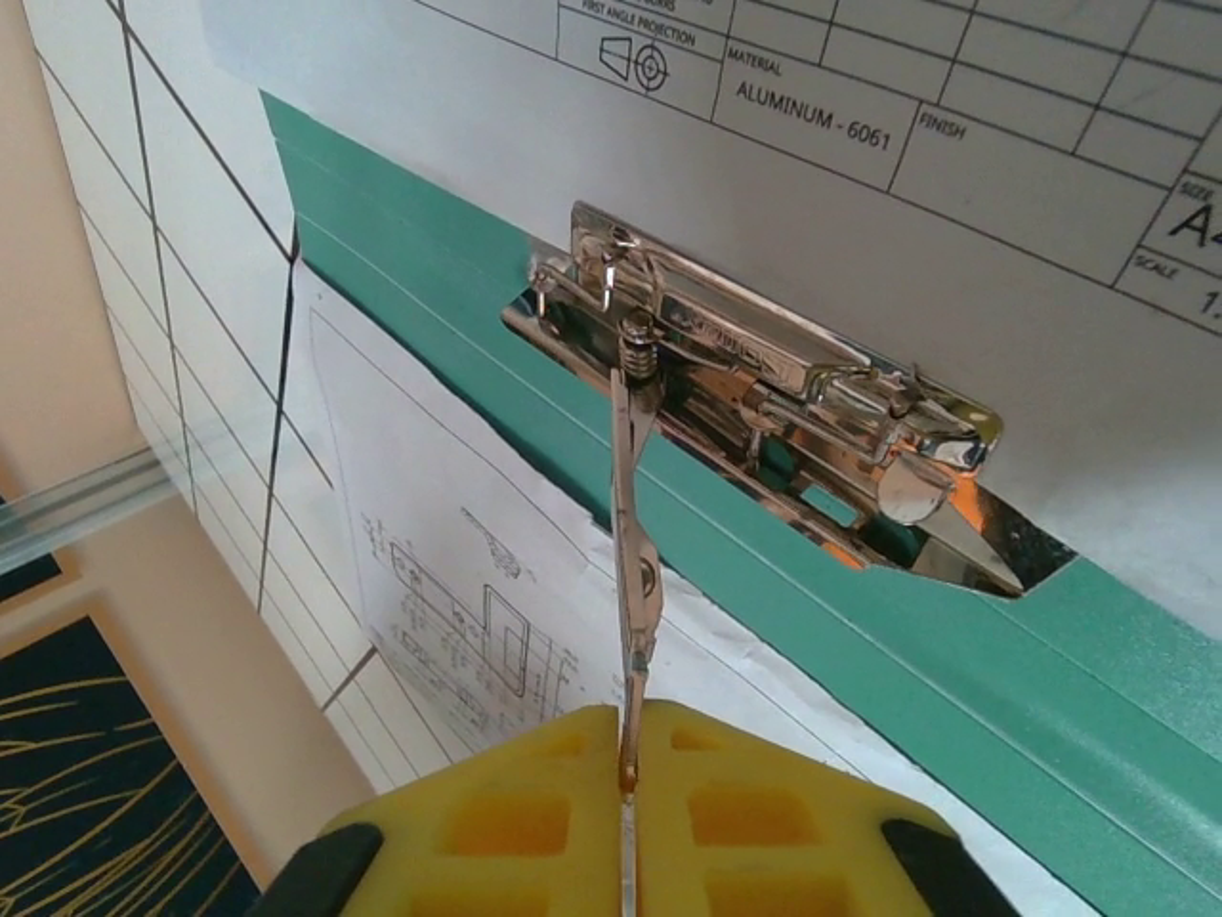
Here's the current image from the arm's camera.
Which is nearer the right edge of the frame, the teal strip or the metal clip?
The teal strip
Which object has less sideways clearance from the picture's left border, the teal strip or the metal clip?
The metal clip
If the robot must leave behind whichever item appears nearer the bottom of the photo, which of the metal clip or the teal strip does it take?
The metal clip
